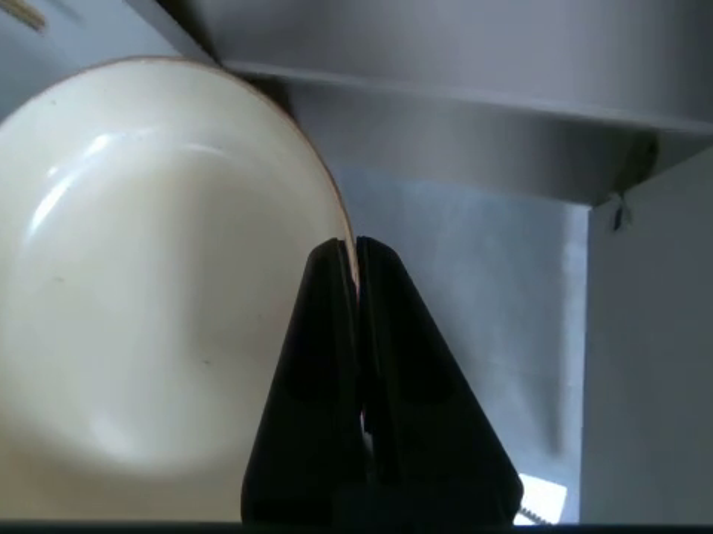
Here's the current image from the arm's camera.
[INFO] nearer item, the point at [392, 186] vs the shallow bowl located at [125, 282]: shallow bowl located at [125, 282]
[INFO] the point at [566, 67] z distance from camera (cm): 35.9
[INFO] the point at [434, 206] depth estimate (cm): 77.0
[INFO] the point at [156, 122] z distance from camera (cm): 15.0
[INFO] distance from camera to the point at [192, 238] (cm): 15.4
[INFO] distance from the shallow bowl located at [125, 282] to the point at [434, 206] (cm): 65.2
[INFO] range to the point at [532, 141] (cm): 61.9
